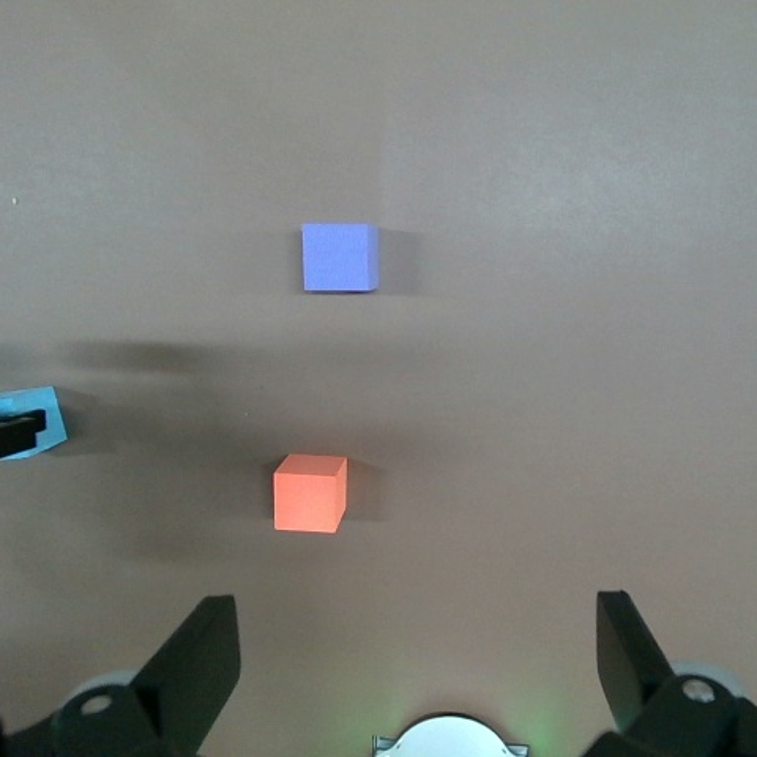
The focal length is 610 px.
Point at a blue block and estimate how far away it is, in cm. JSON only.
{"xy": [339, 251], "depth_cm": 55.3}
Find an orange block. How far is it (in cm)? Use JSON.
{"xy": [308, 481], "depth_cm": 60.1}
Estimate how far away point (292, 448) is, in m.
0.659
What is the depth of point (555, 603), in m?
0.688
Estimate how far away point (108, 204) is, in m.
0.610
